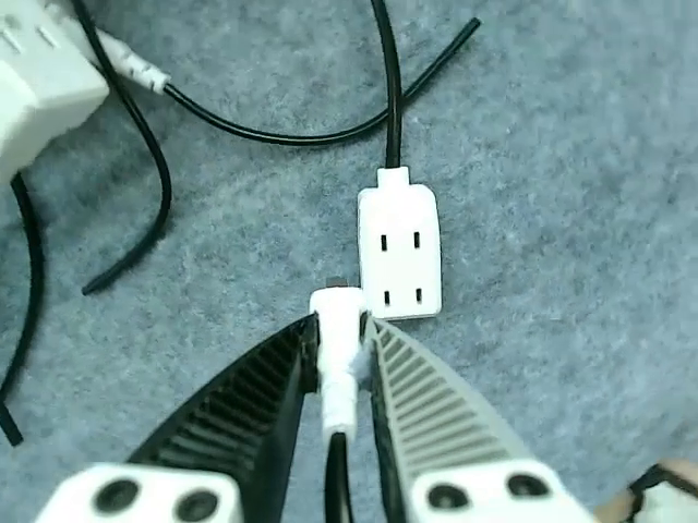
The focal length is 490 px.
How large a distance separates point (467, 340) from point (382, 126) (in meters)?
0.10

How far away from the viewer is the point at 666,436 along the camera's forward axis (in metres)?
0.23

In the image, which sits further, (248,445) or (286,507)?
(286,507)

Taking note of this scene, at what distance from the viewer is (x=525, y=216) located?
0.650ft

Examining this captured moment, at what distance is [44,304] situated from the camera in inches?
8.09

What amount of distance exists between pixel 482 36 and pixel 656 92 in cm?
7.0

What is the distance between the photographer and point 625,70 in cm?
18.4

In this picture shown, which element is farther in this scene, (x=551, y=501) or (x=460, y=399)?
(x=460, y=399)

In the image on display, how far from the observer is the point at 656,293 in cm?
20.9

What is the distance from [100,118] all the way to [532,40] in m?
0.16

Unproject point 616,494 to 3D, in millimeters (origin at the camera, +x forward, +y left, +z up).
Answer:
(235, -128, -111)

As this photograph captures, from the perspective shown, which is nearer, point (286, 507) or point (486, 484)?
point (486, 484)

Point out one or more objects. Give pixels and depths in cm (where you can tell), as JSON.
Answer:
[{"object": "white socket block", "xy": [400, 255], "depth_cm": 18.4}, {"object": "white plug", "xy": [337, 365], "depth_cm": 12.6}, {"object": "black cable", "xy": [390, 99]}]

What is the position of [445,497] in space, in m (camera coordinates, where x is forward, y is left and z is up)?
(0.075, -0.015, -0.036)

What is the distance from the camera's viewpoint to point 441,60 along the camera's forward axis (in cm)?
18.0

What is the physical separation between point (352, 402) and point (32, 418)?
6.93 inches

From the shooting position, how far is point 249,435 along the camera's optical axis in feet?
0.29

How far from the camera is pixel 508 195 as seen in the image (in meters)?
0.20
